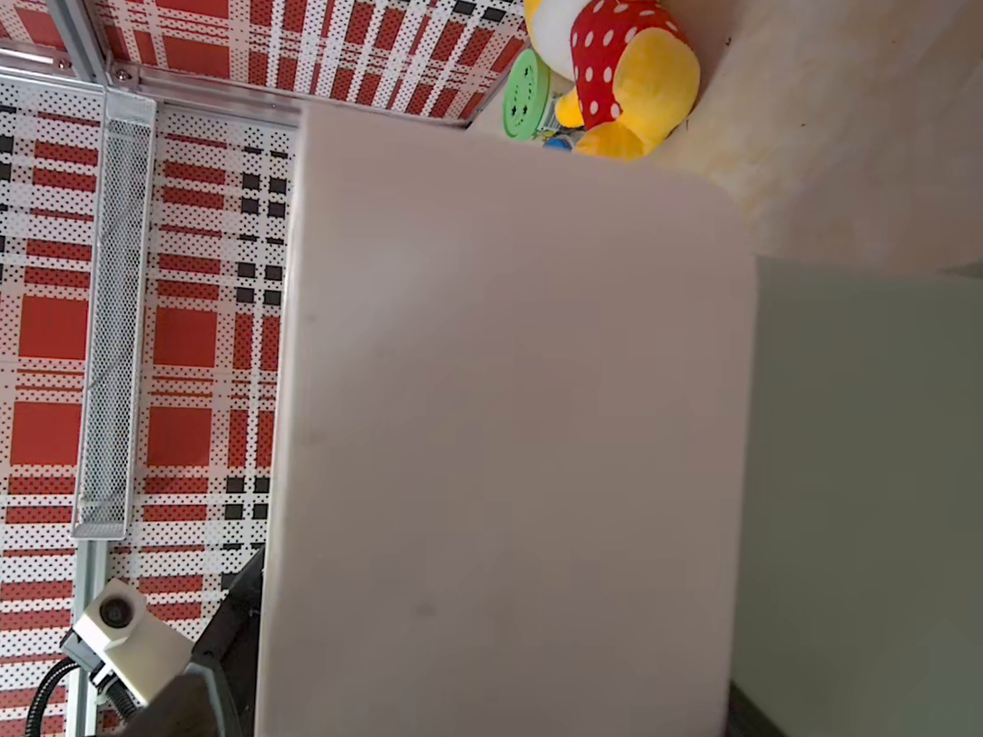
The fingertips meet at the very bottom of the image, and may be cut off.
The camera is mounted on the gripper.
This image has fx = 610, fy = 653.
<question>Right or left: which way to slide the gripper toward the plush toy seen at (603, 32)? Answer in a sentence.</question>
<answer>To grasp the plush toy seen at (603, 32), the jaws have to slide right.</answer>
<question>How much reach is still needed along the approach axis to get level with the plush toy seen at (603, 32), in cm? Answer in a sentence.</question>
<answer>In the gripper's forward direction, the gap from the tips to the plush toy seen at (603, 32) measures 36.7 centimetres.</answer>
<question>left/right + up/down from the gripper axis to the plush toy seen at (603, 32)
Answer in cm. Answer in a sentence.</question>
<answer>Aligning the claw with the plush toy seen at (603, 32) in the gripper's own frame takes 10.3 centimetres to the right and 9.6 centimetres up.</answer>
